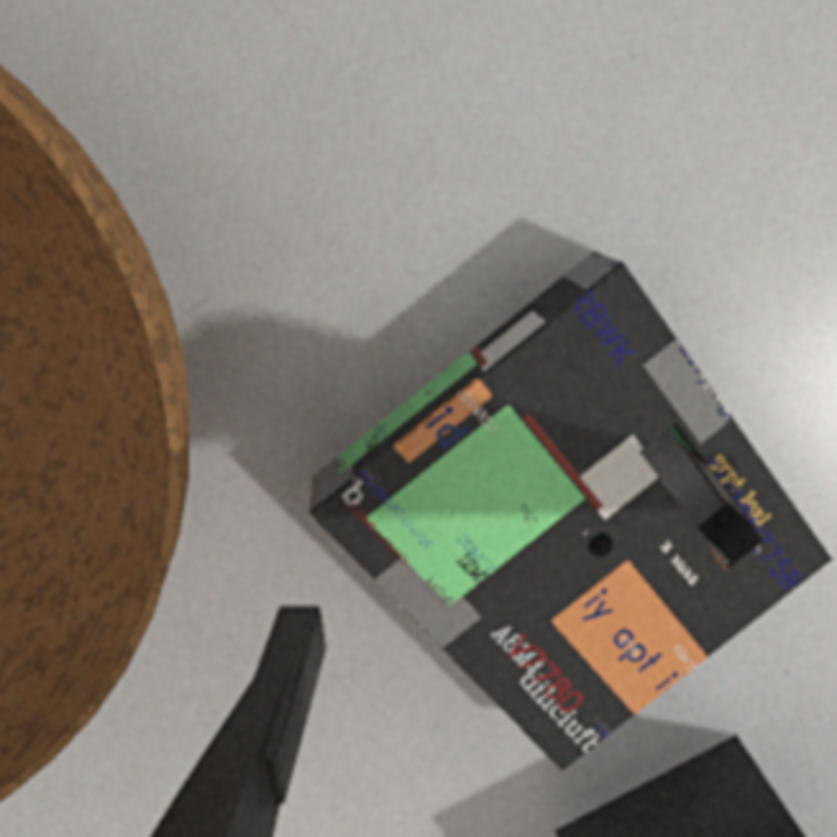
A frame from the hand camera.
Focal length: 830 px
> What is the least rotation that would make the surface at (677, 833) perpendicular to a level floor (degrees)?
0
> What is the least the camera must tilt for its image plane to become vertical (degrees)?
72
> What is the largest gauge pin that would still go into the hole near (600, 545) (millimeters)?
5
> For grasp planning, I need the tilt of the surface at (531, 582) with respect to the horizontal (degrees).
0
